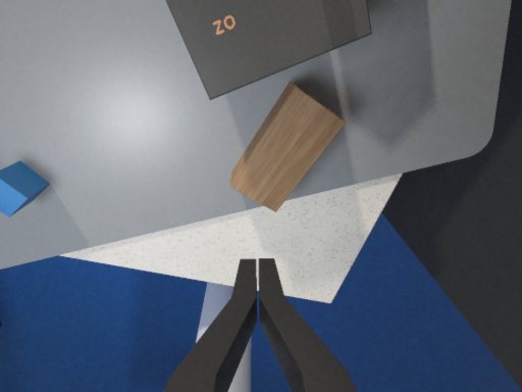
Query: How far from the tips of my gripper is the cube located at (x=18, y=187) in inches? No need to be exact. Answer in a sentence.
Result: I'd put it at 8 inches.
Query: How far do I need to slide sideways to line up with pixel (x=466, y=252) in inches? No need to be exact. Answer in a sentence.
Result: I'd say 11 inches right.
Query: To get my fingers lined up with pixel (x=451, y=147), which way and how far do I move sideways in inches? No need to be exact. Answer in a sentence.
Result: I'd say 6 inches right.
